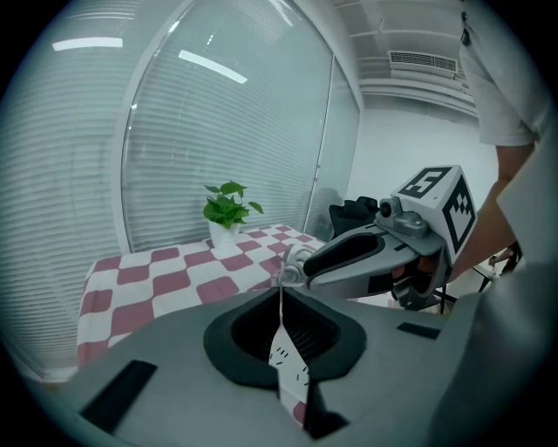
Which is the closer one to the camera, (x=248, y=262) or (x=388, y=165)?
(x=248, y=262)

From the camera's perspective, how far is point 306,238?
62.4 centimetres

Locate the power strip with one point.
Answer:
[288,367]

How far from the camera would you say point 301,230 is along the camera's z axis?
3.638ft

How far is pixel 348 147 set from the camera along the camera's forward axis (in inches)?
54.68

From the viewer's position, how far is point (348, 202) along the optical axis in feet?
3.867

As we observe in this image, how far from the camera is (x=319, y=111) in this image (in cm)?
77.2

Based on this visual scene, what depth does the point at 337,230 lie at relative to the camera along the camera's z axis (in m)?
1.127

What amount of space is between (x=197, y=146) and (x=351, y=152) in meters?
1.866

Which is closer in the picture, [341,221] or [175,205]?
[175,205]

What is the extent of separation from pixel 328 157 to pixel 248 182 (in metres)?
0.850

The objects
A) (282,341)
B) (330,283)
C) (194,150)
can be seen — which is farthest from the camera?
(194,150)

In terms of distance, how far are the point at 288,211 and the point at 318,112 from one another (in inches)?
30.56

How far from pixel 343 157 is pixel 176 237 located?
5.534 feet

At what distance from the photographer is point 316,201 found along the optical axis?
1131 mm

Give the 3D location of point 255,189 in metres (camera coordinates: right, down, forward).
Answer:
(-0.120, -0.167, 0.627)

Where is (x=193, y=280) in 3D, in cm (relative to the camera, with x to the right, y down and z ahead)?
(-19.5, 13.0, 25.1)

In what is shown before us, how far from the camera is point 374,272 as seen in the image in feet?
0.299

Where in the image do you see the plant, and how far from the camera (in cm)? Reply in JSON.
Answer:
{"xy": [228, 210], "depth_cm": 39.1}
